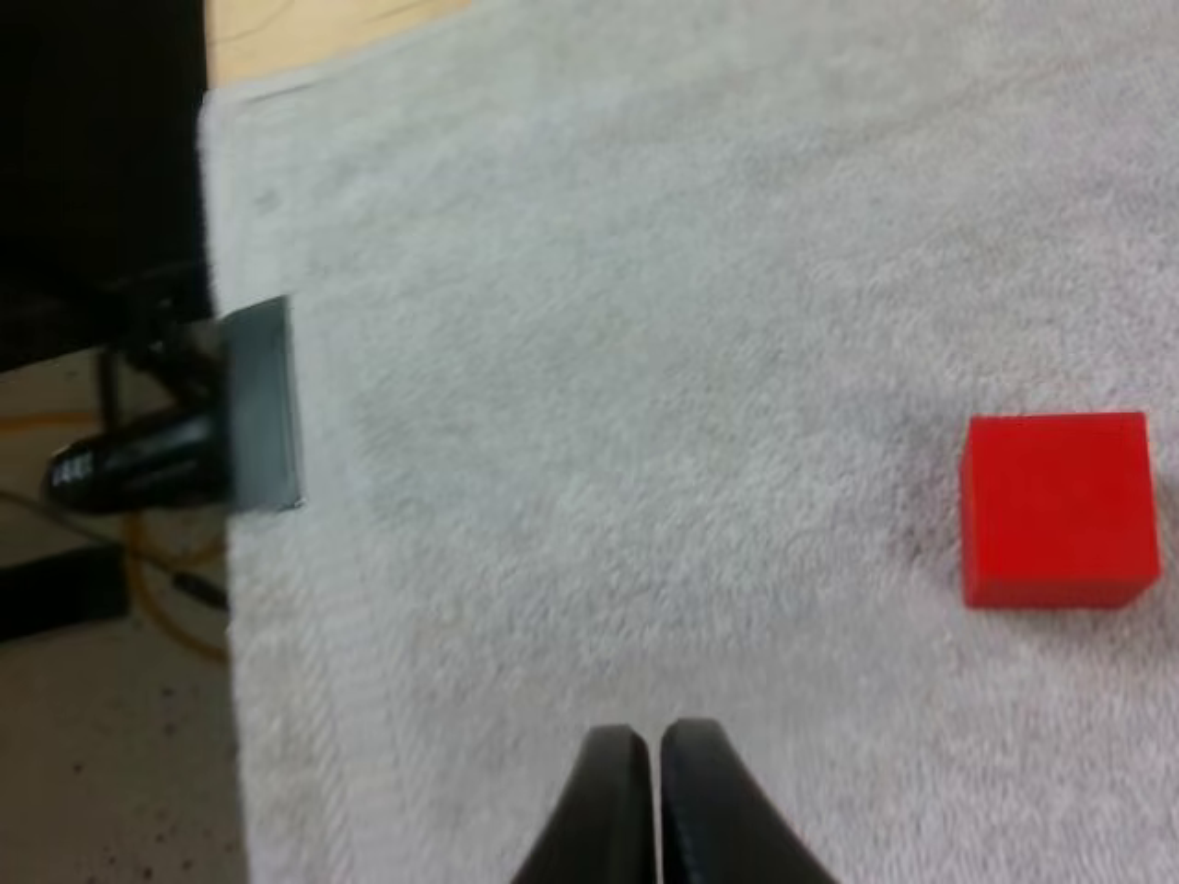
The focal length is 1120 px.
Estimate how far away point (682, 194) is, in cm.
33.3
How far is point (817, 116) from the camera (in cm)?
33.0
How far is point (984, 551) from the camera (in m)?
0.25
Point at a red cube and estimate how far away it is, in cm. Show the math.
Location: (1054, 511)
Edge pixels: (1057, 415), (1062, 608)
Size in pixels = √((1062 − 1057)² + (608 − 415)²) = 193 px
Physical size ≈ 4.7 cm
Depth = focal length × physical size / size in pixels = 1120 × 4.7 / 193 = 27.3 cm
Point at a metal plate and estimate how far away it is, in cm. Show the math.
Location: (264, 407)
Edge pixels: (227, 407), (293, 403)
Size in pixels = √((293 − 227)² + (407 − 403)²) = 66 px
Physical size ≈ 2.1 cm
Depth = focal length × physical size / size in pixels = 1120 × 2.1 / 66 = 35.6 cm
